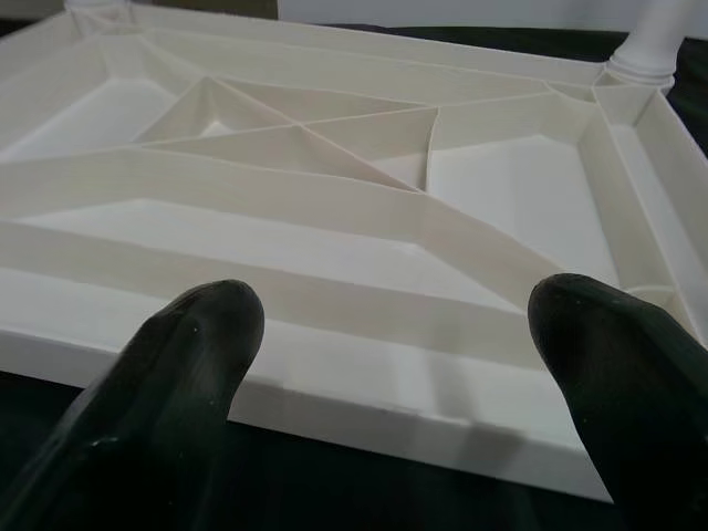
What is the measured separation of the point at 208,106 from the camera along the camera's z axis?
0.955 ft

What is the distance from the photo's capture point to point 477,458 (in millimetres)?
152

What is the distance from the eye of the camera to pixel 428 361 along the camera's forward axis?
172mm

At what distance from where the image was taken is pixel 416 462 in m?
0.16

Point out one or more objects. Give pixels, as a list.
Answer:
- ribbed underside [333, 211]

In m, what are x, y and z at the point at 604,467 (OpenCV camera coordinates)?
(0.043, 0.035, 0.077)

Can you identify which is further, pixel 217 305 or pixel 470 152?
pixel 470 152

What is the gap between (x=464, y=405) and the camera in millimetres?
163

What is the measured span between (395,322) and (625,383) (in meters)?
0.10

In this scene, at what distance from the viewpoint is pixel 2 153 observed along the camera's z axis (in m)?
0.25

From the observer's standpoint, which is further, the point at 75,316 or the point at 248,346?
the point at 75,316

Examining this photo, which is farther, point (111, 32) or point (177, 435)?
point (111, 32)

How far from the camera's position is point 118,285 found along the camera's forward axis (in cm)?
18.1

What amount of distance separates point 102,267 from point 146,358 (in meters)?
0.14

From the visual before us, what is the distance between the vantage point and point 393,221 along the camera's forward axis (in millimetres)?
218

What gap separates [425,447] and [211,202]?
0.15 metres

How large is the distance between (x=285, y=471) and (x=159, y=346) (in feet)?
0.36

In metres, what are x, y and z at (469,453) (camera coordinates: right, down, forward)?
(0.038, 0.064, 0.151)
